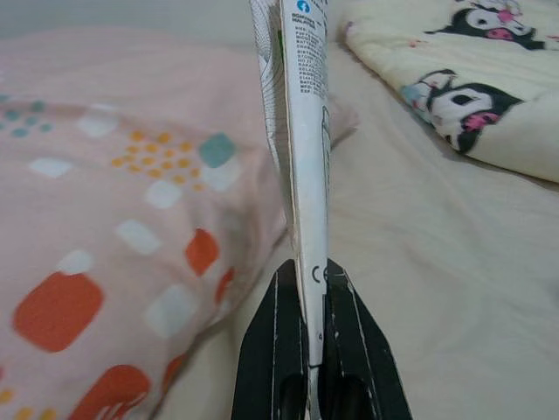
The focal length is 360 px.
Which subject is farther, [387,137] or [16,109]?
[387,137]

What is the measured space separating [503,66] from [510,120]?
0.238 metres

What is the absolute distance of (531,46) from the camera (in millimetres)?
659

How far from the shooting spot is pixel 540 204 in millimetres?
383

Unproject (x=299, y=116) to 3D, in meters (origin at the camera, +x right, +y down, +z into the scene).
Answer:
(0.004, -0.025, 0.093)

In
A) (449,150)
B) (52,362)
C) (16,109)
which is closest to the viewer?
(52,362)

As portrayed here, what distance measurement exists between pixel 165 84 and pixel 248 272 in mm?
174

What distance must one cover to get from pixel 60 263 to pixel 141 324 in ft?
0.147

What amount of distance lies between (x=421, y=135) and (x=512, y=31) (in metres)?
0.431

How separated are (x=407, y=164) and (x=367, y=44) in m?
0.379

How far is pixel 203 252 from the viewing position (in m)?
0.207

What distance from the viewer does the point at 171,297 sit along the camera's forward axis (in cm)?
18.4

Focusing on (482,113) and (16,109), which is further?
(482,113)

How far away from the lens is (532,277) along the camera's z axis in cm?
30.3

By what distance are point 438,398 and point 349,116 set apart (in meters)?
0.334

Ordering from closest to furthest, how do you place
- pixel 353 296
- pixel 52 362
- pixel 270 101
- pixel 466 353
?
pixel 353 296, pixel 270 101, pixel 52 362, pixel 466 353

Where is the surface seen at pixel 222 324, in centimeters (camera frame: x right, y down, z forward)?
(-4.4, 8.1, 26.6)

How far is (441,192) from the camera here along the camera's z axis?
1.297ft

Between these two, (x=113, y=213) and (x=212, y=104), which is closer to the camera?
(x=113, y=213)

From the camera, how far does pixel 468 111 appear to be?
0.437 meters

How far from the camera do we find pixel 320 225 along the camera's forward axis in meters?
0.083

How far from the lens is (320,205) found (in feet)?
0.278

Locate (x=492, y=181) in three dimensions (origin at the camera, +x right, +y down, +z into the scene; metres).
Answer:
(0.241, -0.038, 0.412)
